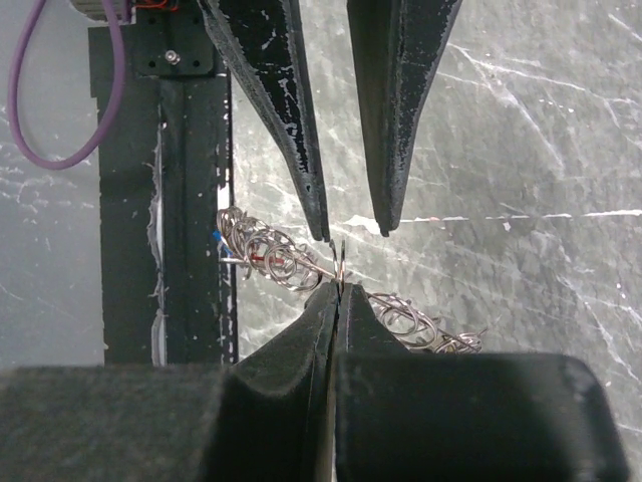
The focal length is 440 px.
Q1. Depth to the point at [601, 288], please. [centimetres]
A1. 38.9

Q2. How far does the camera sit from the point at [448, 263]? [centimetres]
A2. 39.9

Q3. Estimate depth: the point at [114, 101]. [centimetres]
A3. 37.9

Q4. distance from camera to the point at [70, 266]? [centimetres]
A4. 41.7

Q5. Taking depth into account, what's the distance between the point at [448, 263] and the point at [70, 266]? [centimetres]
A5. 34.8

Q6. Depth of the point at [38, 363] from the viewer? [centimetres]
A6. 41.8

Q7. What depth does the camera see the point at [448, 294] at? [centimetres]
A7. 39.8

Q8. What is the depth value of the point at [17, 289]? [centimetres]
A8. 42.0

